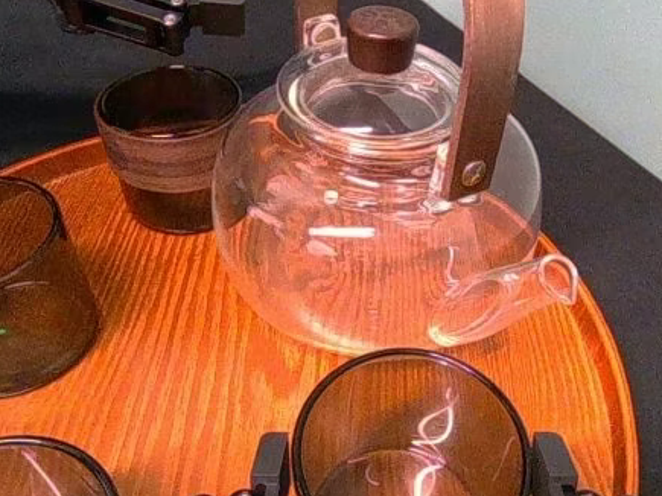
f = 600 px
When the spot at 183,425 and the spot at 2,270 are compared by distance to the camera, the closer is the spot at 183,425.
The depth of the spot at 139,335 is 27 centimetres.
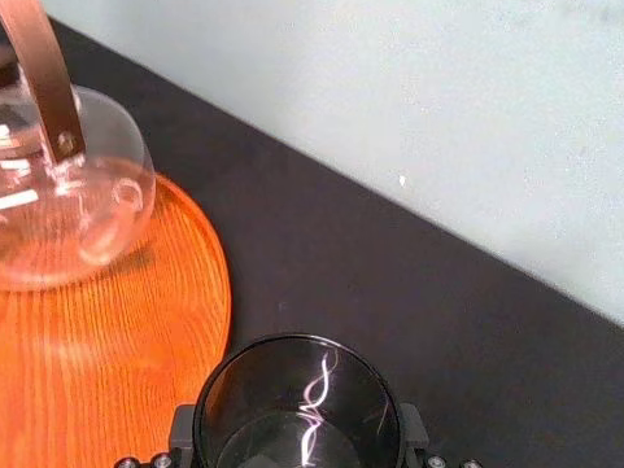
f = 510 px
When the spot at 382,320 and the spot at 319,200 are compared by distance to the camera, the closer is the spot at 382,320.
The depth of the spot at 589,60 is 27 centimetres.
